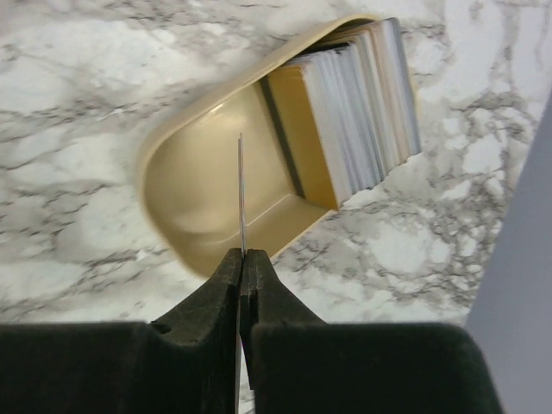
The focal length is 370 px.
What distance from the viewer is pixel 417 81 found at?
30.8 cm

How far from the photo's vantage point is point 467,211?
1.256ft

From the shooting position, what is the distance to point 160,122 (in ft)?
0.74

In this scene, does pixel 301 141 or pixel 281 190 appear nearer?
pixel 301 141

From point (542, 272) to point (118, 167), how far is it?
437 mm

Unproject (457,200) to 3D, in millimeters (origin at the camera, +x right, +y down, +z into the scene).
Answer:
(178, -6, 372)

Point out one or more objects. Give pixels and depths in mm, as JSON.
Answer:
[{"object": "thin card", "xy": [241, 190], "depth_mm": 257}, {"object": "tan oval tray", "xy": [193, 194], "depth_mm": 244}]

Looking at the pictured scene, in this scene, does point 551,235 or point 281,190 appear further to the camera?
point 551,235

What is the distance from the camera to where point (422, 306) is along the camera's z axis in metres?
0.39

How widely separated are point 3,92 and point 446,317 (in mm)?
442

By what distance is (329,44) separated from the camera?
21.9 centimetres

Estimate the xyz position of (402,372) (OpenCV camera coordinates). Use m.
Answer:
(0.011, 0.014, 0.031)

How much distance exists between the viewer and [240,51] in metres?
0.23

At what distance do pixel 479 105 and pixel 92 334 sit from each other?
39.1cm

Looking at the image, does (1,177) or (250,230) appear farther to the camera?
(250,230)

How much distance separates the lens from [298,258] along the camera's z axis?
30.2 cm

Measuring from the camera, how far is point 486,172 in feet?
1.25

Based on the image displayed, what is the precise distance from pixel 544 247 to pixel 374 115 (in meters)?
0.32
